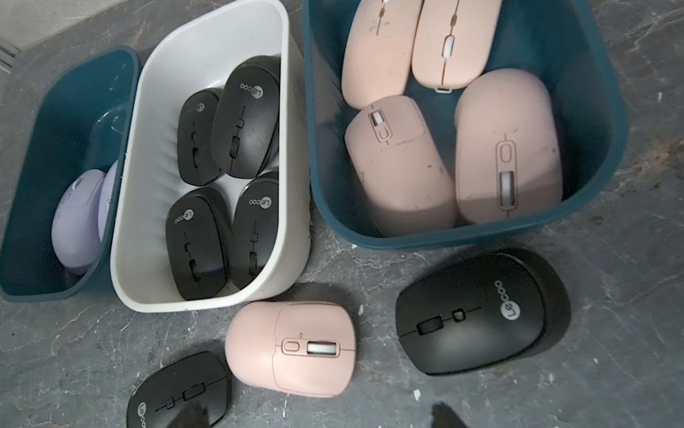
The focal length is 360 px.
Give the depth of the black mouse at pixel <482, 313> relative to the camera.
20.9 centimetres

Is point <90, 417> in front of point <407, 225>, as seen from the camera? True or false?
false

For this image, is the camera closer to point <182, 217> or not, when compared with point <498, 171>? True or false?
false

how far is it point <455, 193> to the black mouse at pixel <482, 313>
7.2 centimetres

